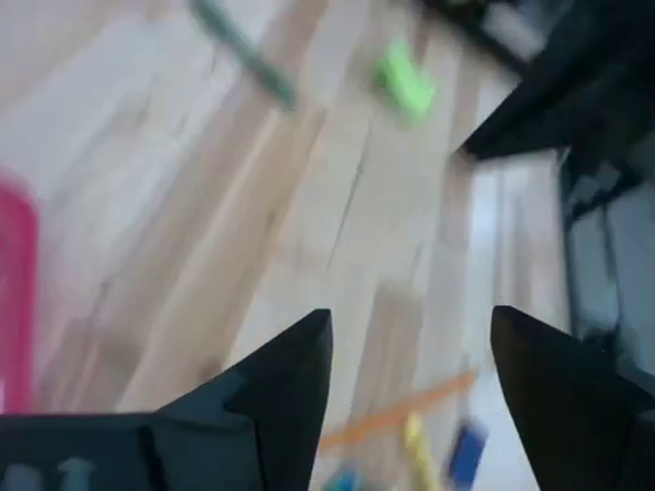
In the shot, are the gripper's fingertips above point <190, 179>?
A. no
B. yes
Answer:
A. no
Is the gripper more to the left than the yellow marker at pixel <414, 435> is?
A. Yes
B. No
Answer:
A. Yes
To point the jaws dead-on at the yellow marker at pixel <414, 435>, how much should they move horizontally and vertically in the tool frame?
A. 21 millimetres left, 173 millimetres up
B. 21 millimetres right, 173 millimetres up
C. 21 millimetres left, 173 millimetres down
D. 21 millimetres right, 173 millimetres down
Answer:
D. 21 millimetres right, 173 millimetres down
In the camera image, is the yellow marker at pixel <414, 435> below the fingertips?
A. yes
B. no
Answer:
A. yes
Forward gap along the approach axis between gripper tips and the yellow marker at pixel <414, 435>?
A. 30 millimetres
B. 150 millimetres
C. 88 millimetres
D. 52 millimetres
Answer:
B. 150 millimetres
